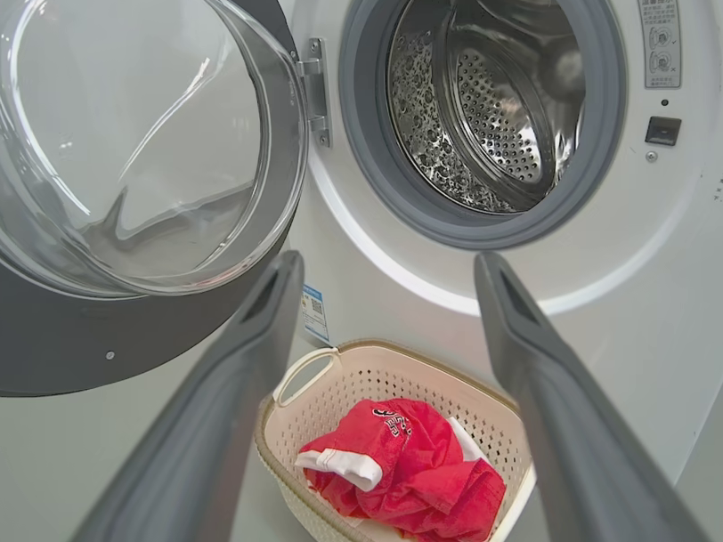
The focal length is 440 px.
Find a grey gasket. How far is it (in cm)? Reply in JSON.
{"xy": [372, 171], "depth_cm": 55.5}
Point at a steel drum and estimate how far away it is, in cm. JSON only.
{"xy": [487, 101], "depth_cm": 48.3}
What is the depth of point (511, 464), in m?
0.51
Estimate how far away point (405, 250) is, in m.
0.57
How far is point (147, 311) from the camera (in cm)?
41.7
